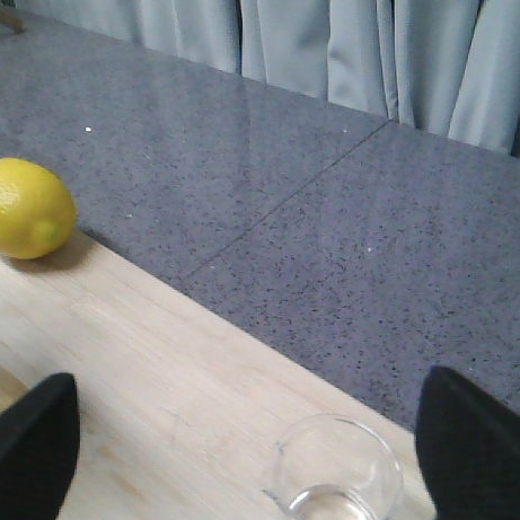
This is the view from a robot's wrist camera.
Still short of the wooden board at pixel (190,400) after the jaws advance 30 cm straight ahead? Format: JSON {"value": false}
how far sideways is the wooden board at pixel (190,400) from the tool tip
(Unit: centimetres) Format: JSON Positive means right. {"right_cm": -3.4}
